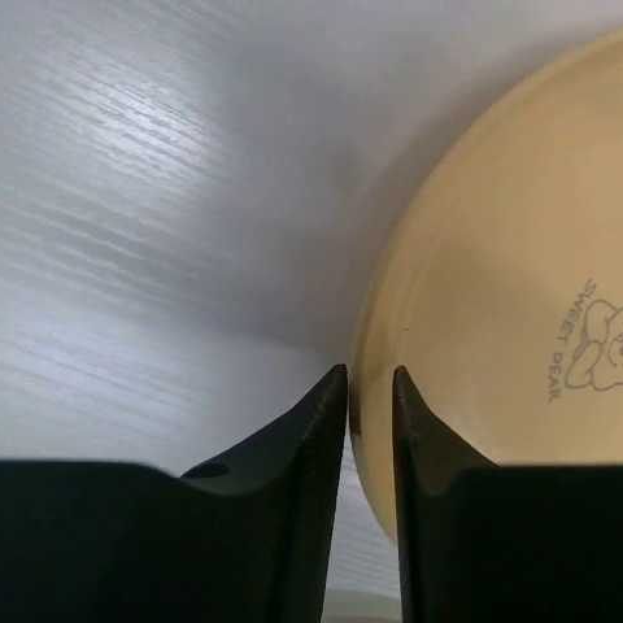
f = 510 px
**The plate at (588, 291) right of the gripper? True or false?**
true

